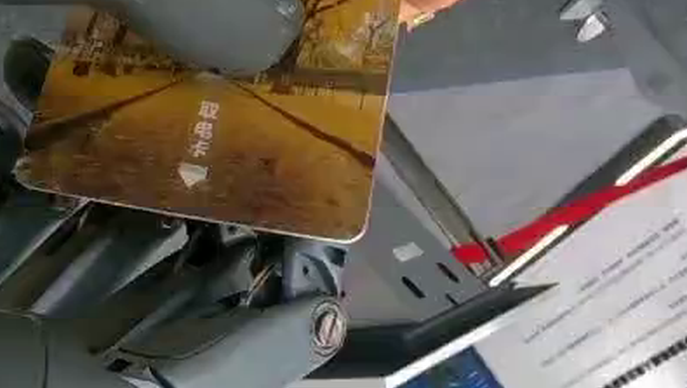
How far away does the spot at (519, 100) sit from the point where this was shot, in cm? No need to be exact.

401 centimetres

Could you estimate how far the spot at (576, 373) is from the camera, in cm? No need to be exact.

652 centimetres

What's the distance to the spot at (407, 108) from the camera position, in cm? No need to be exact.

325 centimetres

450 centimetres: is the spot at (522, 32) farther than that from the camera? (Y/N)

N

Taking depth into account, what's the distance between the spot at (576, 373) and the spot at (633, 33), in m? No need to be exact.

4.01 metres

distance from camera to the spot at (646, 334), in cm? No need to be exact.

635 centimetres

